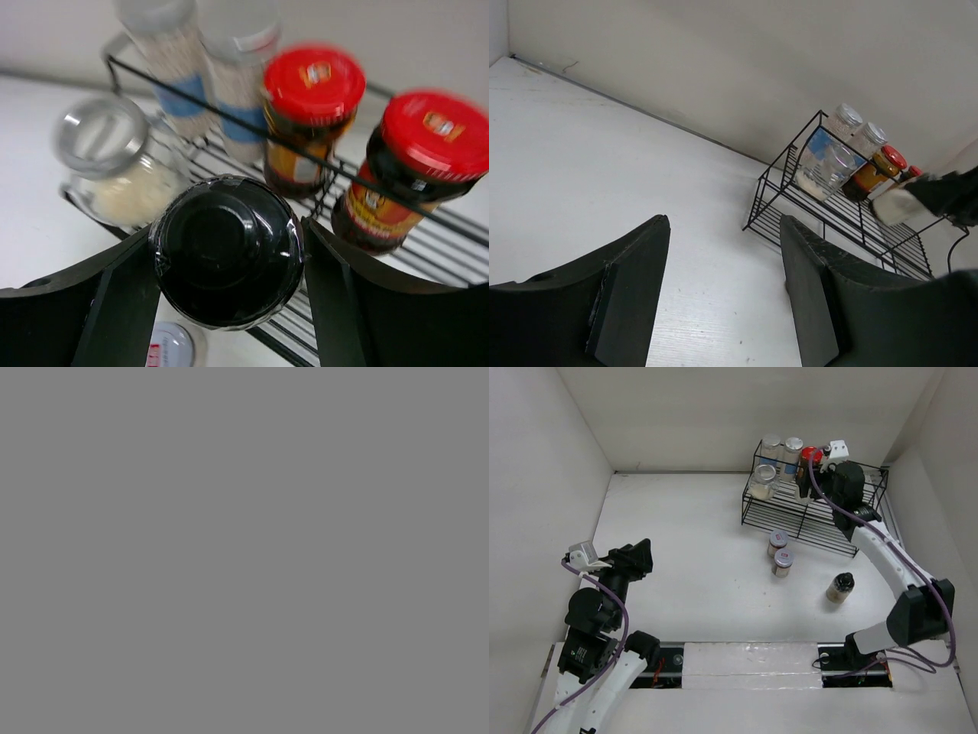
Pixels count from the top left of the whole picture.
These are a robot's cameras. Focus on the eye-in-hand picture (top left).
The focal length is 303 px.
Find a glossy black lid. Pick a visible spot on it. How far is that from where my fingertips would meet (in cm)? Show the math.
Where the fingertips would meet: at (235, 224), depth ≈ 14.9 cm
Glossy black lid: at (223, 264), depth ≈ 11.1 cm
Forward = object depth - fingertip depth = 11.1 - 14.9 = -3.8 cm
Right of the fingertips ≈ -0.3 cm
Down from the fingertips ≈ 1.0 cm
Total distance = √(forward² + right² + down²) = √((-3.8)² + (-0.3)² + 1.0²) = 3.9 cm
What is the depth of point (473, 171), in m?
0.161
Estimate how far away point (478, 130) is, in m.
0.170
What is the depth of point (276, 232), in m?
0.117
